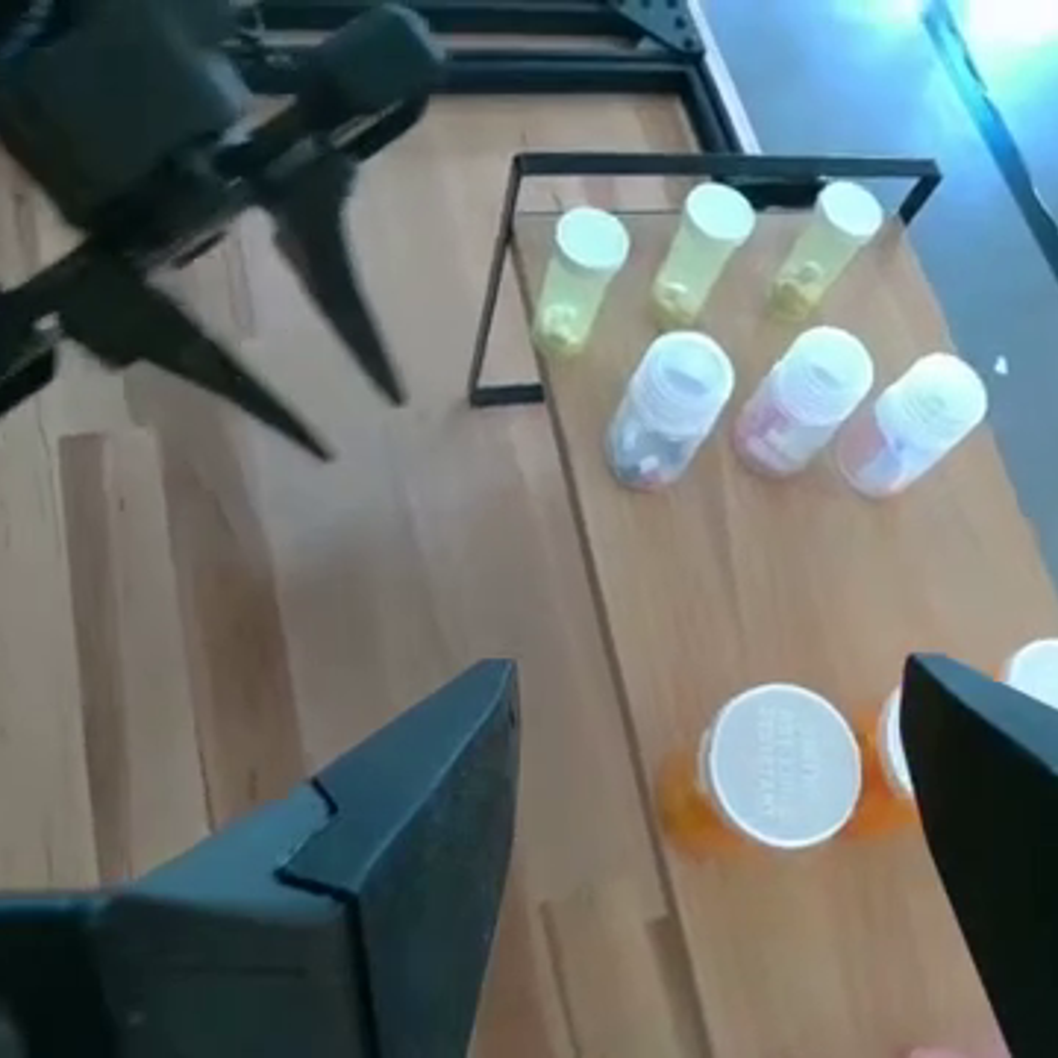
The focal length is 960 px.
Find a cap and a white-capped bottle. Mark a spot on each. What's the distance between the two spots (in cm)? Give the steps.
Cap: pixel (783, 745), depth ≈ 26.9 cm
White-capped bottle: pixel (815, 383), depth ≈ 33.9 cm
Difference across the image ≈ 11.5 cm
Depth difference = 33.9 − 26.9 = 7.0 cm
Distance = √(difference across the image² + depth difference²) = √(11.5² + 7.0²) = 13.5 cm
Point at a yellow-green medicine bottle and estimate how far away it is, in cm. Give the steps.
Location: (589, 236)
Opposite edges: (562, 357), (600, 209)
Size in the image = √((600 − 562)² + (357 − 209)²) = 153 px
Real size ≈ 6.0 cm
Depth = focal length × real size / size in the image = 960 × 6.0 / 153 = 37.6 cm
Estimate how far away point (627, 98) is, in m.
0.659
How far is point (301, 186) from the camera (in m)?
0.307
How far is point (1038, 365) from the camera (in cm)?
191.1
